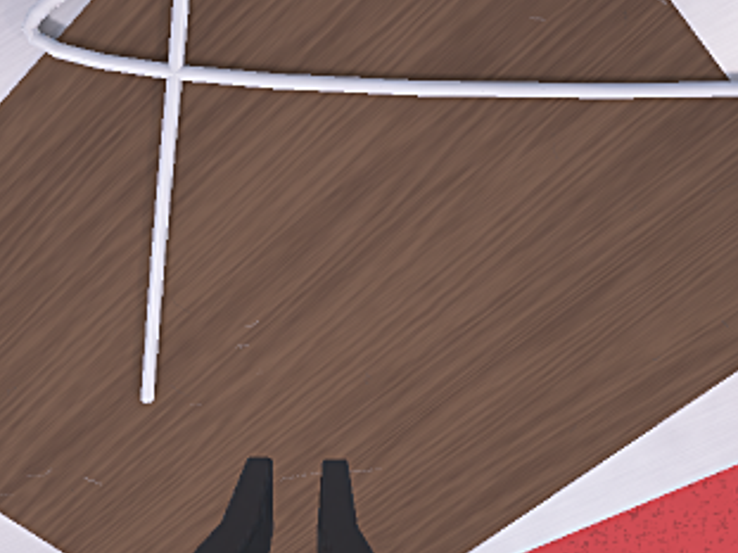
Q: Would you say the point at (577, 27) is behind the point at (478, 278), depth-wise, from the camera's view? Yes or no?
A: No.
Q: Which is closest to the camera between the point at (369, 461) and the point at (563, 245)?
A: The point at (563, 245).
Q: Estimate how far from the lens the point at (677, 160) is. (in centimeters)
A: 32.6cm.
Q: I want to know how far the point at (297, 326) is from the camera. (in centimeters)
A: 35.6cm.
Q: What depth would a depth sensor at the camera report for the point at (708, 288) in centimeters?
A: 35.6cm.
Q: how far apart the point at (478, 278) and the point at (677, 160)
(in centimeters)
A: 9.8cm.
